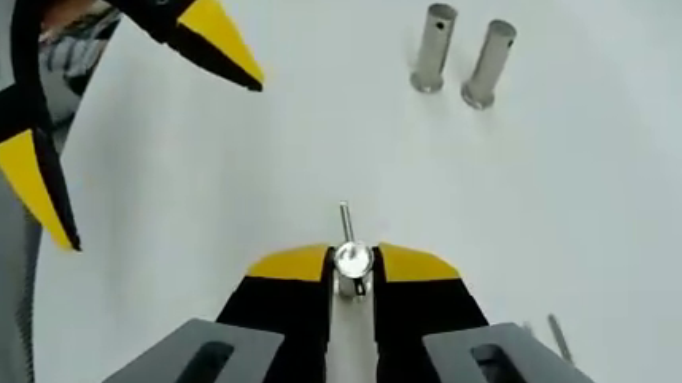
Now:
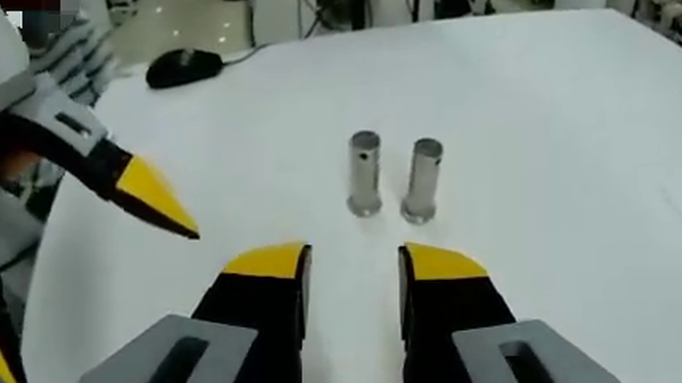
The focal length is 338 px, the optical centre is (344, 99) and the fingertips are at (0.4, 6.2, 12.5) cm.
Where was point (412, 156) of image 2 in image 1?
[485, 36]
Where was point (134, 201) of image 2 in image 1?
[195, 39]
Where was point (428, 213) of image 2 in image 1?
[487, 101]
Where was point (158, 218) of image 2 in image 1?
[219, 63]
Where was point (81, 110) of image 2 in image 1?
out of view
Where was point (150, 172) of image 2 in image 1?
[218, 9]
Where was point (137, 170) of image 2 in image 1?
[204, 7]
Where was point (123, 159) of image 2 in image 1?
out of view
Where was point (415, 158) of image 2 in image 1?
[488, 37]
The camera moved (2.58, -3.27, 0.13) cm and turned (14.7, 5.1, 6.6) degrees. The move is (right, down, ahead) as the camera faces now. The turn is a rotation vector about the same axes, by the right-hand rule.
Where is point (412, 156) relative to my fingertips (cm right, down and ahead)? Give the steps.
Same point in image 1: (485, 36)
Lens distortion: too large to triangulate
Depth ~ 20.9 cm
Right of the camera = (x - centre x) * depth / focal length = (412 - 344) * 20.9 / 338 = 4.2 cm
Down from the camera = (y - centre y) * depth / focal length = (156 - 99) * 20.9 / 338 = 3.5 cm
From the fingertips = (right, down, depth) - fingertips = (4.2, 3.5, 20.9) - (0.4, 6.2, 12.5) = (3.8, -2.7, 8.4) cm
Is that point where the fingertips would close? no
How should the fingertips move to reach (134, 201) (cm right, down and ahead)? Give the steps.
Same point in image 1: (195, 39)
Lens distortion: too large to triangulate
Depth ~ 13.1 cm
Right of the camera ~ -9.8 cm
Down from the camera ~ 4.8 cm
From the fingertips = (right, down, depth) - fingertips = (-9.8, 4.8, 13.1) - (0.4, 6.2, 12.5) = (-10.2, -1.4, 0.6) cm
Is that point where the fingertips would close? no
